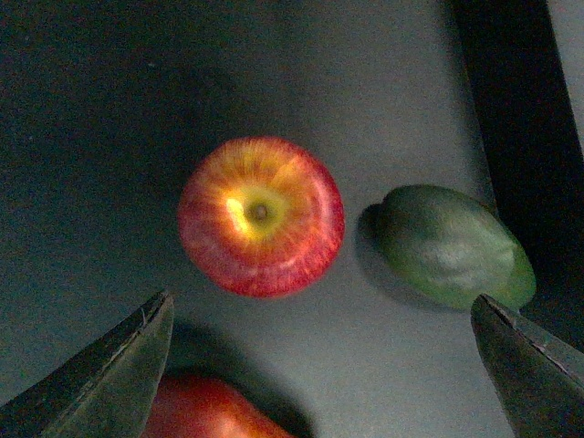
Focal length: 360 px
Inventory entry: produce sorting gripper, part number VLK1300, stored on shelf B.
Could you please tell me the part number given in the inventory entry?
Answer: VLK1300
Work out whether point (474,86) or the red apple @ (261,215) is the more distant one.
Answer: point (474,86)
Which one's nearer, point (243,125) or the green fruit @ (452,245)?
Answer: The green fruit @ (452,245), by the look of it.
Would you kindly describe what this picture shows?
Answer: A red and yellow apple-like fruit and a green oval object rest on a dark grey surface, with another shiny red object partly in view at the bottom and two dark gripper fingers at the lower corners.
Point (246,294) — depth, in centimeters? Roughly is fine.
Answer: Estimated at 16 cm.
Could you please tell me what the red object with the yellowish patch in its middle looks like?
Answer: A red apple
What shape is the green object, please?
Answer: The green object is a rounded oval.
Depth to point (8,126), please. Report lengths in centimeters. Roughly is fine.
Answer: 22 cm from the camera.
